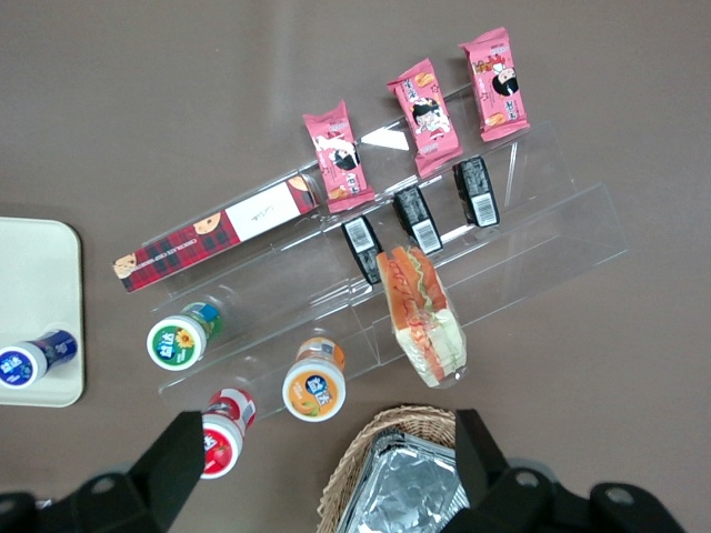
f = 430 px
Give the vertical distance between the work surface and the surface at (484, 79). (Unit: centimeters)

6.6 centimetres

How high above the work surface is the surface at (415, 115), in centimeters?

6.6 centimetres

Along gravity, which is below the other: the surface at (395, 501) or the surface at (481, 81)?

the surface at (395, 501)

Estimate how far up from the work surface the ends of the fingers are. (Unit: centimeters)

43.9 centimetres

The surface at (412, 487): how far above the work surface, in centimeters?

4.6 centimetres

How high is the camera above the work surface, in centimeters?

58.5 centimetres

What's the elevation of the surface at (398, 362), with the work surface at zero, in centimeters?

0.0 centimetres

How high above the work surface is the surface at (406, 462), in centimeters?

5.3 centimetres

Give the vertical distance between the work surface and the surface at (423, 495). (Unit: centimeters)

4.5 centimetres

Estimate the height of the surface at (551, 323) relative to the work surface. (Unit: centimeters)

0.0 centimetres

